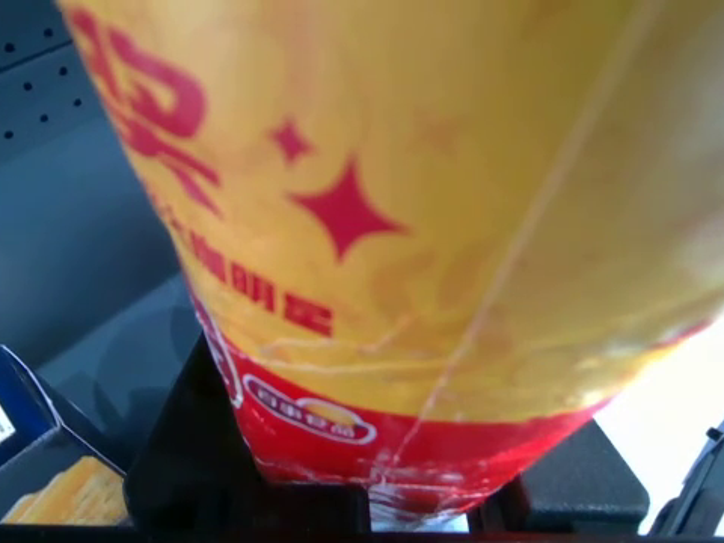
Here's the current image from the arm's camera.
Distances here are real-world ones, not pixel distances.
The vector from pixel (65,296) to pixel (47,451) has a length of 19.7 cm.
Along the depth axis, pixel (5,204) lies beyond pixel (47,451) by 19.1 cm.
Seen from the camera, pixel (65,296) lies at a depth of 30.7 cm.
